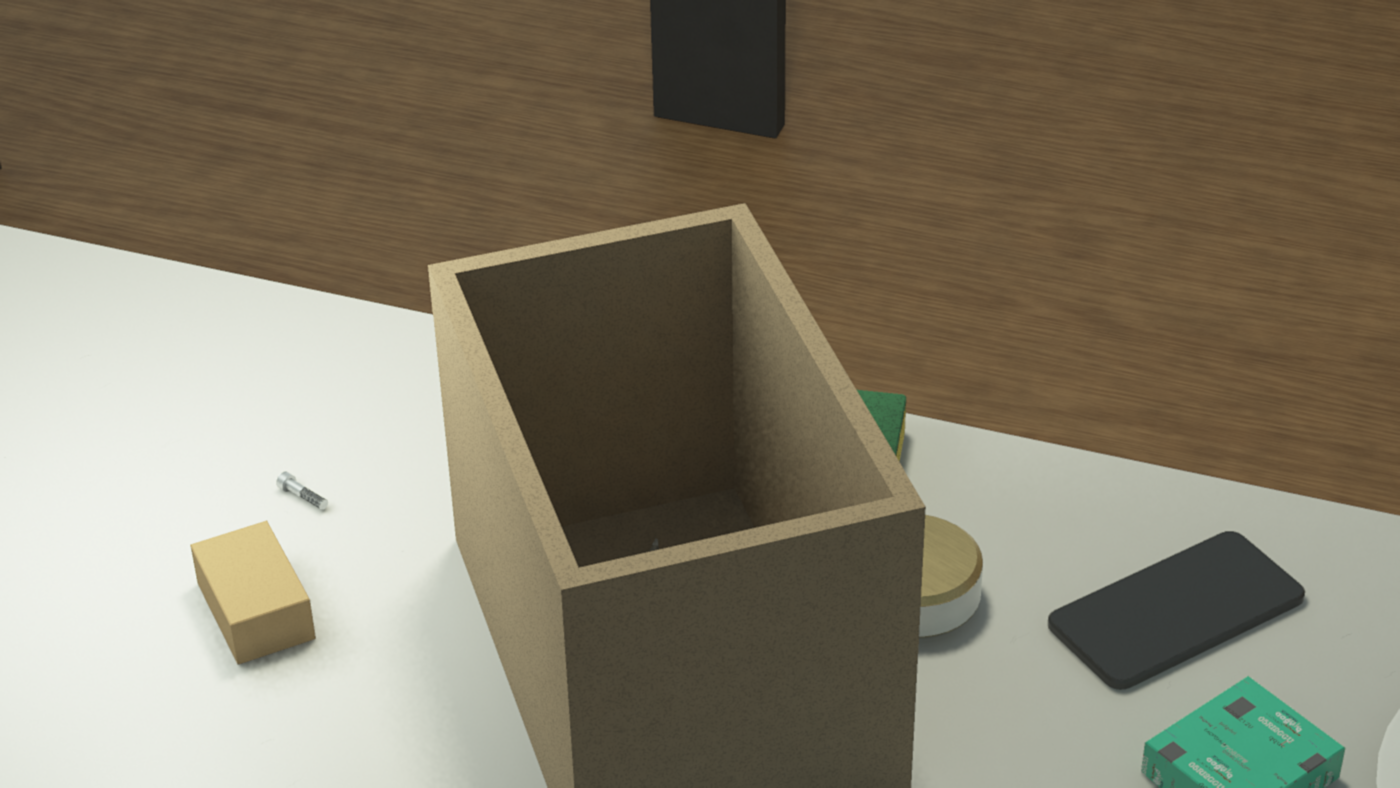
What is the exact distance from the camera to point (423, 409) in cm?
178.2

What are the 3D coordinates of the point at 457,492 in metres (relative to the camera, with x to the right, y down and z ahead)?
(-0.153, 0.062, 1.619)

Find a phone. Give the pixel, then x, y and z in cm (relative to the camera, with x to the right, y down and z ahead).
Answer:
(1175, 609), at (29.6, 13.4, 160.1)

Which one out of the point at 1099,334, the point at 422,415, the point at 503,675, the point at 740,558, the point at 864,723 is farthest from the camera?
the point at 1099,334

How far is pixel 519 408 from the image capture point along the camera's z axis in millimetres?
1609

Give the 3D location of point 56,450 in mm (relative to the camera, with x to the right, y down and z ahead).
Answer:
(-439, 39, 1753)

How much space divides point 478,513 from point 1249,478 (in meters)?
1.636

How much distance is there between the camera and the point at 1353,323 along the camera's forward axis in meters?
3.219

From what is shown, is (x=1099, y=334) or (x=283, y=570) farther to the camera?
(x=1099, y=334)

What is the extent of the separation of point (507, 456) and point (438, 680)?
23.3 cm

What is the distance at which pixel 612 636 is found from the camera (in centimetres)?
134.5

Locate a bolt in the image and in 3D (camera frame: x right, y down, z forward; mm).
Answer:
[300, 490], at (-264, 64, 1702)

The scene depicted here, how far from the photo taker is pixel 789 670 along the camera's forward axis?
4.602ft

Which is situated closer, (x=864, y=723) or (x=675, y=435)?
(x=864, y=723)

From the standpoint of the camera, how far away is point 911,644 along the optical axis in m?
1.421

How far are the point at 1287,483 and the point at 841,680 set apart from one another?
5.493 feet

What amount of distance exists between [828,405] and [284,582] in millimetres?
376

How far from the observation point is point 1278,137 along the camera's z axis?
3553mm

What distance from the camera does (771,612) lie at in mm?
1371
